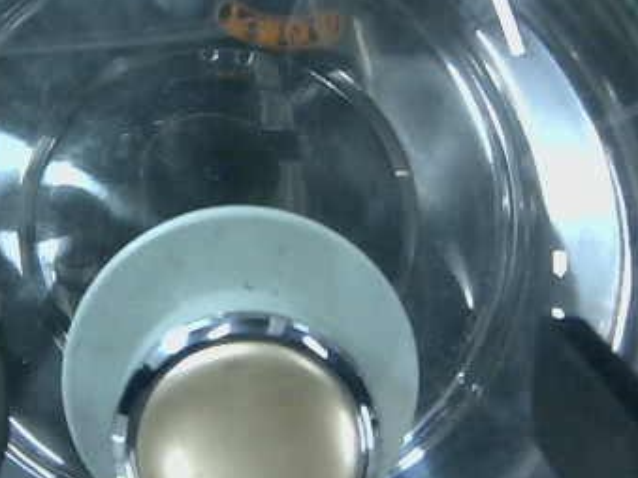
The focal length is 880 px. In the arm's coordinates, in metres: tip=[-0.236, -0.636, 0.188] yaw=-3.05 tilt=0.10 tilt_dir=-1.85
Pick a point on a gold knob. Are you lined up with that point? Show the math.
Gold knob: at (245, 439)
Spot straight below the gripper: (266, 346)
Error right in the image ~ -0.006 m
Error up in the image ~ -0.009 m
Image right, in the arm's axes = (cos(yaw), sin(yaw)) = (cos(-3.05), sin(-3.05)) = (-0.996, -0.091)
Image up, in the arm's axes = (-sin(yaw), cos(yaw)) = (0.091, -0.996)
Move = error right * image right + error up * image up = -0.006 * (-0.996, -0.091) + (-0.009) * (0.091, -0.996) = (0.005, 0.010) m
Target = tip + move = (-0.236, -0.636) + (0.005, 0.010) = (-0.231, -0.626) m
Distance to move = sqrt(0.005**2 + 0.010**2) = 0.011 m
Lined up (within 0.02 m)? 0.011 < 0.02, so yes
